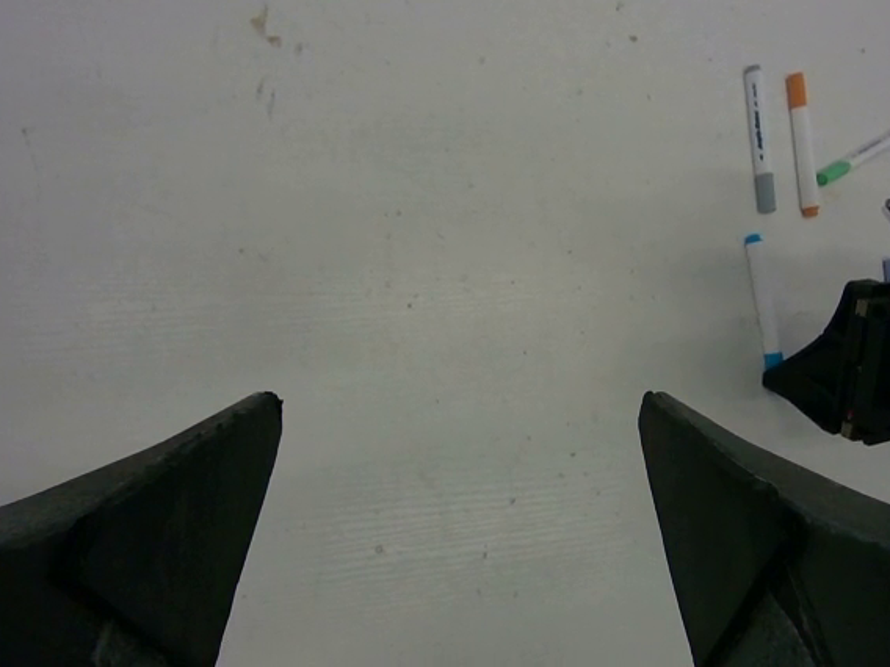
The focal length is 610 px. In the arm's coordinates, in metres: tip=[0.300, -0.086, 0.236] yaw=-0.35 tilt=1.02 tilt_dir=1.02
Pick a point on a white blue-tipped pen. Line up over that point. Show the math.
White blue-tipped pen: pixel (752, 243)
Spot straight below the gripper: (360, 388)
Error right in the image: about 0.298 m
Error up in the image: about 0.114 m
Image right, in the arm's axes = (cos(yaw), sin(yaw)) = (cos(-0.35), sin(-0.35)) = (0.939, -0.343)
Image up, in the arm's axes = (-sin(yaw), cos(yaw)) = (0.343, 0.939)
Move = error right * image right + error up * image up = 0.298 * (0.939, -0.343) + 0.114 * (0.343, 0.939) = (0.319, 0.005) m
Goal = tip + move = (0.300, -0.086) + (0.319, 0.005) = (0.619, -0.081) m
Distance to move = sqrt(0.319^2 + 0.005^2) = 0.319 m
Lined up to begin with (within 0.02 m)? 0.319 >= 0.02, so no
